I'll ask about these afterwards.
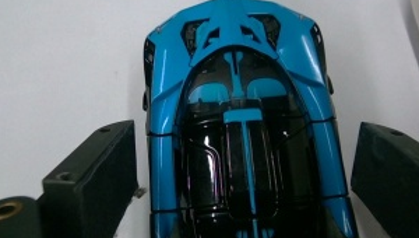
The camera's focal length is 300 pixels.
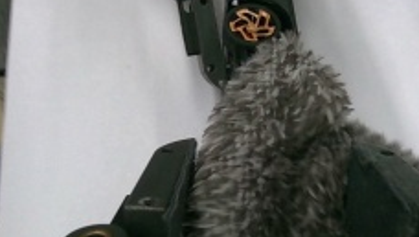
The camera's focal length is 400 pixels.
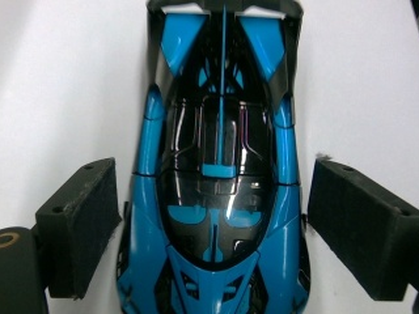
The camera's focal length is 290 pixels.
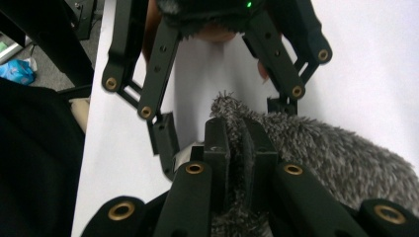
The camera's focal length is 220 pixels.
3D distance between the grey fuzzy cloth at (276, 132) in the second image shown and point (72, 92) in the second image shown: 15.6 centimetres.
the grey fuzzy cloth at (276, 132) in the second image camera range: 9.4 centimetres.
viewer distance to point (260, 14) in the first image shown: 11.8 centimetres.
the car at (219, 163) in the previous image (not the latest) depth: 10.0 centimetres.
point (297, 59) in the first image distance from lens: 10.8 centimetres.
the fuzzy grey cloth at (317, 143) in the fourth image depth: 9.1 centimetres.
